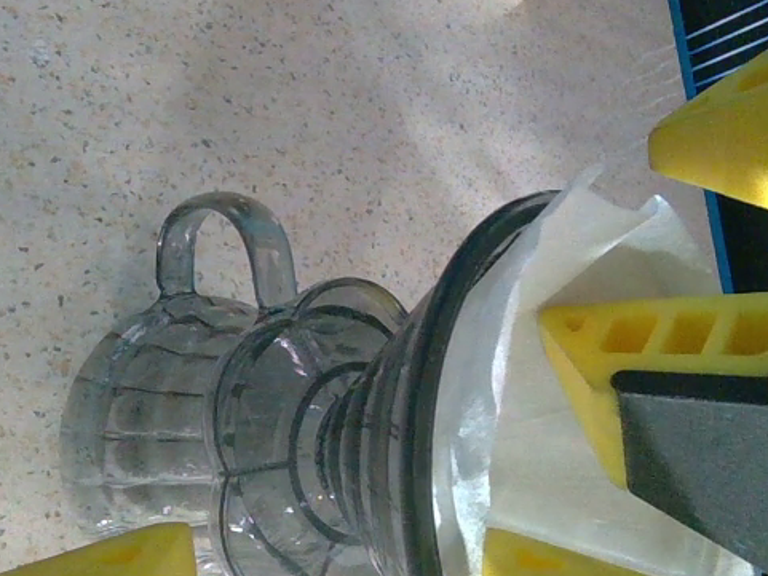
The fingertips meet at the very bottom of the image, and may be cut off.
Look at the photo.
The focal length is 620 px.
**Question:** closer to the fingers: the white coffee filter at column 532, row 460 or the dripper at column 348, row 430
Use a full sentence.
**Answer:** Relative to the fingertips, the closer of the white coffee filter at column 532, row 460 and the dripper at column 348, row 430 is the dripper.

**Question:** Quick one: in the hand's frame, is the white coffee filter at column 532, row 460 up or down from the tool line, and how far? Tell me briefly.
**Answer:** Move the gripper 2.9 cm down.

